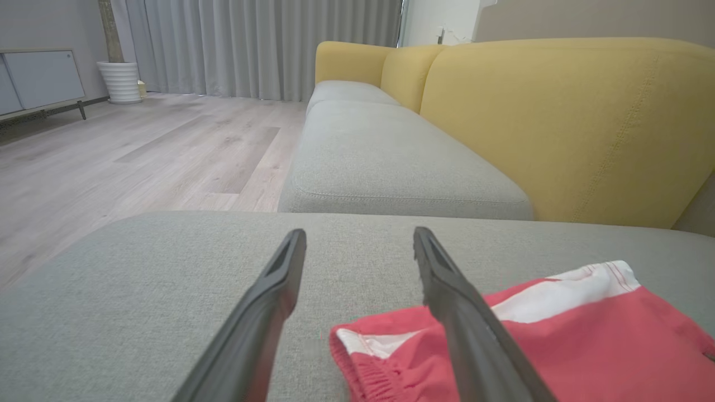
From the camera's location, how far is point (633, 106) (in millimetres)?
464

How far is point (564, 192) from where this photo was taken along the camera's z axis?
584mm

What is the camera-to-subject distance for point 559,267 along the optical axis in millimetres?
305

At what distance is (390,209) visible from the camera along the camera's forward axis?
1.769 ft

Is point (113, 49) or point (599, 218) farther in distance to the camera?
point (113, 49)

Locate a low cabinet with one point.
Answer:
[39,77]

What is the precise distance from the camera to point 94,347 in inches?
7.46

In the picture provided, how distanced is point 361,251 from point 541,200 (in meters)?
0.546

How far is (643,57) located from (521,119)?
270mm

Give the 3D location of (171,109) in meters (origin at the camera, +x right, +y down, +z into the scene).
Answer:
(-1.720, -0.956, 2.470)

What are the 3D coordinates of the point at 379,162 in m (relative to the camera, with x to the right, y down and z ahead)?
(0.050, -0.115, 0.622)

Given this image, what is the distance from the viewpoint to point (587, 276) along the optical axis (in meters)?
0.255

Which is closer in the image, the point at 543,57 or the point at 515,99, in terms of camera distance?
the point at 543,57

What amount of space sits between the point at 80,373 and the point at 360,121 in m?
0.886

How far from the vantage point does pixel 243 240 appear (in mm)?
320

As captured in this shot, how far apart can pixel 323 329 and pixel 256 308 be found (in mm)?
160

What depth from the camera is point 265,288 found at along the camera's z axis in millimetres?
76

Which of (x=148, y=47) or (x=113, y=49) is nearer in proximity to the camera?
(x=113, y=49)
